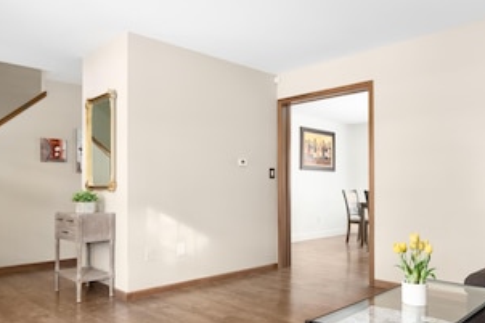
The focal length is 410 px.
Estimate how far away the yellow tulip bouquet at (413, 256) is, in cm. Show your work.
Edge pixels: (413, 233), (414, 284)
True size ≈ 25.3 cm
Size in pixels = √((414 − 413)² + (284 − 233)²) = 51 px
Depth = focal length × true size / size in pixels = 410 × 25.3 / 51 = 203.4 cm
